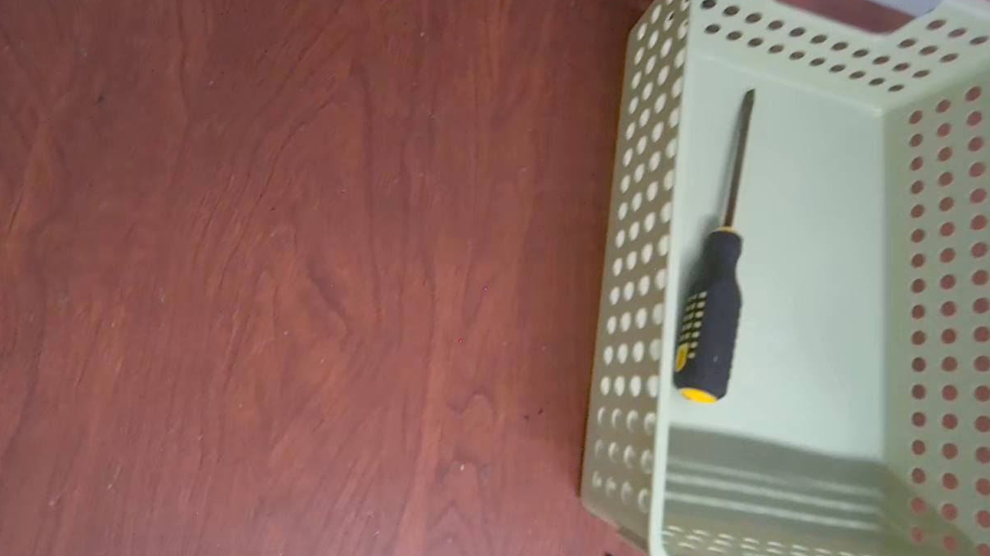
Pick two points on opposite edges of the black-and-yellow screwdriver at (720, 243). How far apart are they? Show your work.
Physical span ≈ 18.5 cm
Endpoints: (697, 400), (742, 103)
Span in the image = √((742 − 697)² + (400 − 103)²) = 300 px
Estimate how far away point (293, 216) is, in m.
0.293
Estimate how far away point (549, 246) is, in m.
0.316
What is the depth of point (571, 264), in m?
0.317
